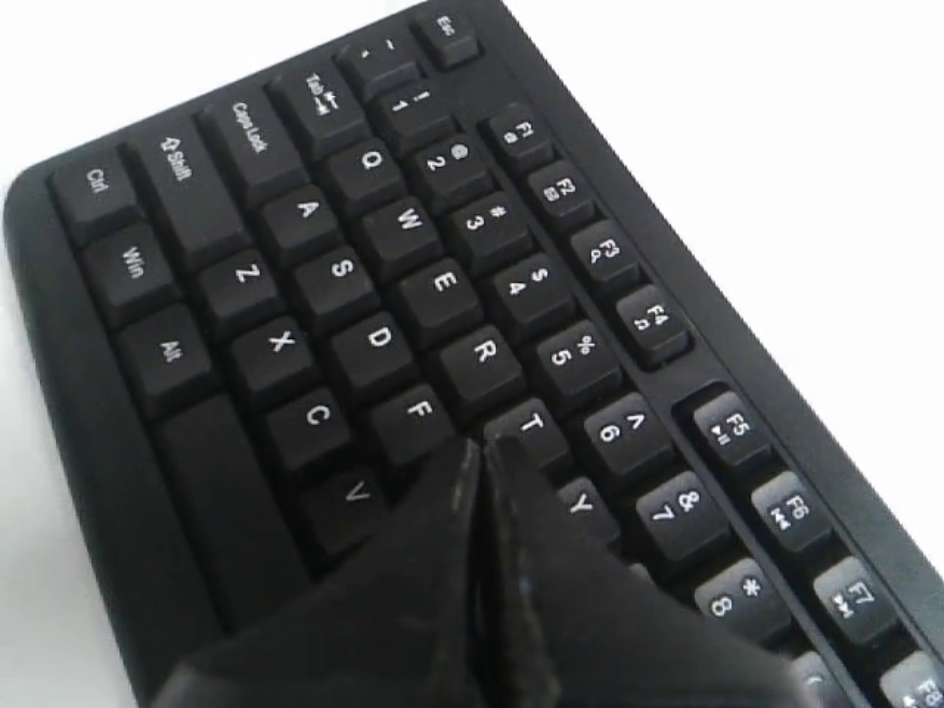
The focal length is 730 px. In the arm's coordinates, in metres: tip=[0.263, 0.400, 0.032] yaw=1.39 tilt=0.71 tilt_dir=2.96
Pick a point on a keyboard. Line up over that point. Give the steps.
Keyboard: pixel (372, 251)
Where the gripper would land: (476, 539)
Error right in the picture: about -0.024 m
Error up in the picture: about 0.063 m
Picture right, in the arm's axes = (cos(yaw), sin(yaw)) = (cos(1.39), sin(1.39)) = (0.180, 0.984)
Picture up, in the arm's axes = (-sin(yaw), cos(yaw)) = (-0.984, 0.180)
Move = error right * picture right + error up * picture up = -0.024 * (0.180, 0.984) + 0.063 * (-0.984, 0.180) = (-0.066, -0.012) m
New position = tip + move = (0.263, 0.400) + (-0.066, -0.012) = (0.197, 0.388) m
Length of the move = sqrt((-0.066)^2 + (-0.012)^2) = 0.067 m
Already lined up (within 0.02 m)? 0.067 >= 0.02, so no
